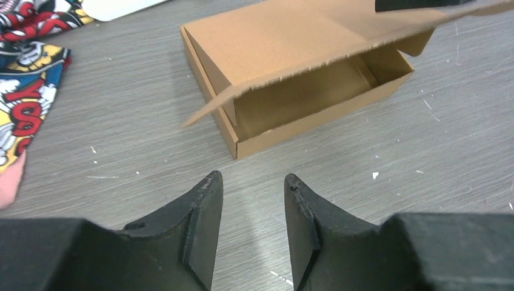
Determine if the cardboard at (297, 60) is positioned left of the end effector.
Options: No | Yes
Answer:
No
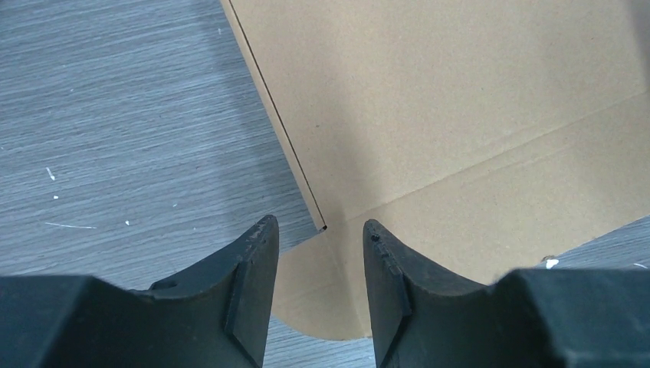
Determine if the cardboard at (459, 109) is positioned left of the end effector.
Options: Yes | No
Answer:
No
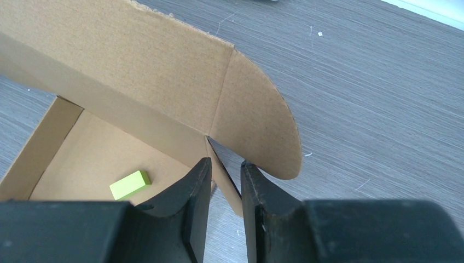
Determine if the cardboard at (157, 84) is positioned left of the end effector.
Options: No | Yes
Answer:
Yes
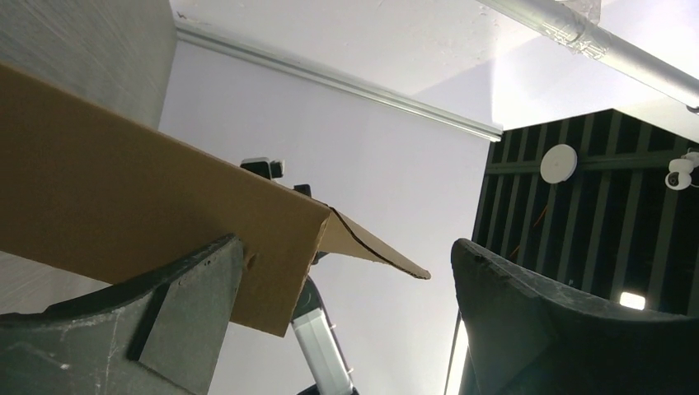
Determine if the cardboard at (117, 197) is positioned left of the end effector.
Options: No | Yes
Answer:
Yes
